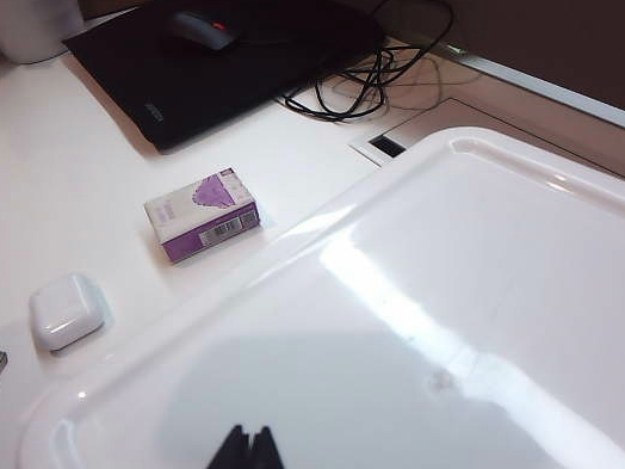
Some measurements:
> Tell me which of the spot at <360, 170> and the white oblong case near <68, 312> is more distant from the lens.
The spot at <360, 170>
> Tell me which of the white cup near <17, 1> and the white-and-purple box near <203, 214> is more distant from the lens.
The white cup
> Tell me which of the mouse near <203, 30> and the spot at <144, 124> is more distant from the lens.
The mouse near <203, 30>
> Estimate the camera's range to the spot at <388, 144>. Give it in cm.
~46.3 cm
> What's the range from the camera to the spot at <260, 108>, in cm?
~55.4 cm
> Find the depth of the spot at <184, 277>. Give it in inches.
~15.5 in
